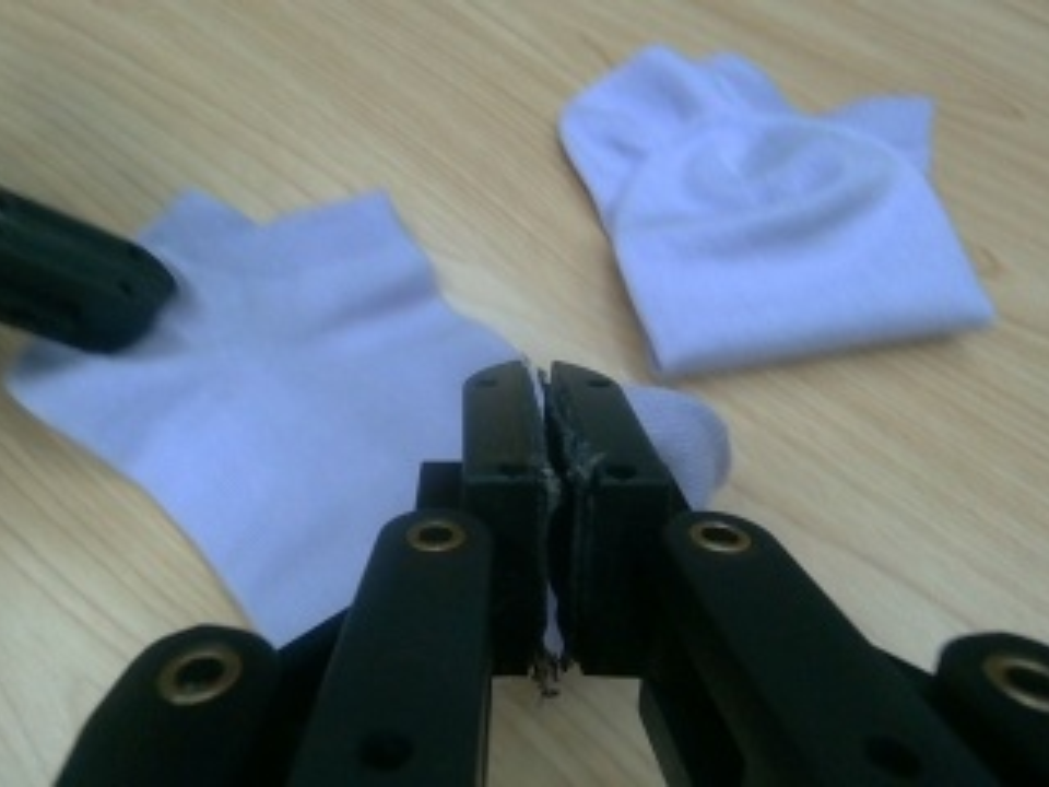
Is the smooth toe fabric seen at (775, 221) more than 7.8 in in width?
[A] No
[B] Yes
A
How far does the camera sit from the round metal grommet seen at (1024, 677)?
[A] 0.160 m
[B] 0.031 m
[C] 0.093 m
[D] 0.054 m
D
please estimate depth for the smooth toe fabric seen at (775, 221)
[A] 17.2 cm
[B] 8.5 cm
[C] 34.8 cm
A
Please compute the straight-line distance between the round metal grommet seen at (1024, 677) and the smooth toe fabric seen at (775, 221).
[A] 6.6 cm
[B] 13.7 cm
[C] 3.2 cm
B
